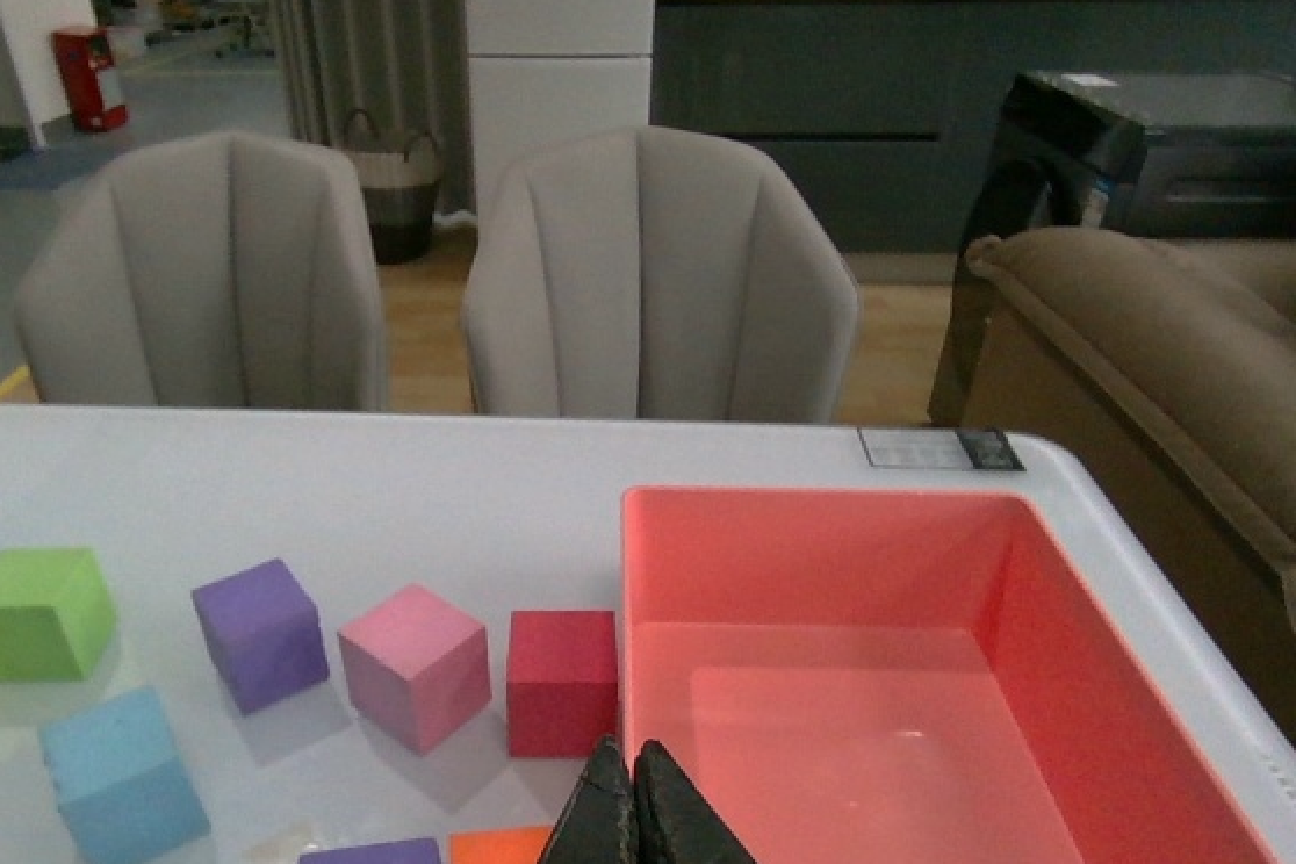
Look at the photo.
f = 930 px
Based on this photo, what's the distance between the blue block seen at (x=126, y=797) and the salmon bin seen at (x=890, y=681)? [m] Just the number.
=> 0.440
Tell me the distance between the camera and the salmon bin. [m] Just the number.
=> 0.577
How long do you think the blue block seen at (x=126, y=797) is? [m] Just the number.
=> 0.083
